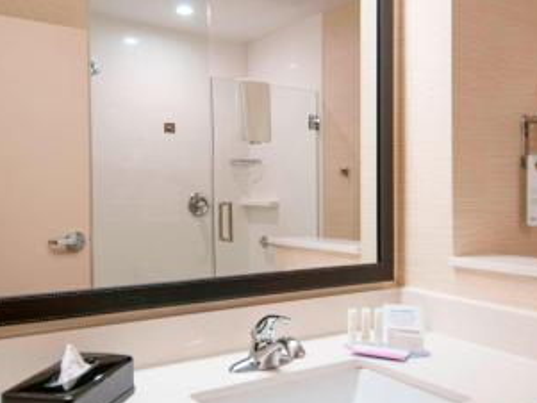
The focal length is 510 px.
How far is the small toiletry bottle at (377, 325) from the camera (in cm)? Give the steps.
Opposite edges: (378, 307), (378, 344)
Real size ≈ 9.3 cm
Size in the image = 344 − 307 = 37 px
Distance from the camera = focal length × real size ÷ size in the image = 510 × 9.3 ÷ 37 = 128.2 cm
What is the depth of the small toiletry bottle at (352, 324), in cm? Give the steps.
Opposite edges: (352, 307), (353, 344)
Real size ≈ 9.3 cm
Size in the image = √((353 − 352)² + (344 − 307)²) = 37 px
Distance from the camera = focal length × real size ÷ size in the image = 510 × 9.3 ÷ 37 = 128.2 cm
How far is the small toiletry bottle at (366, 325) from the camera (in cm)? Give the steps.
Opposite edges: (367, 306), (367, 343)
Real size ≈ 9.2 cm
Size in the image = 343 − 306 = 37 px
Distance from the camera = focal length × real size ÷ size in the image = 510 × 9.2 ÷ 37 = 126.8 cm
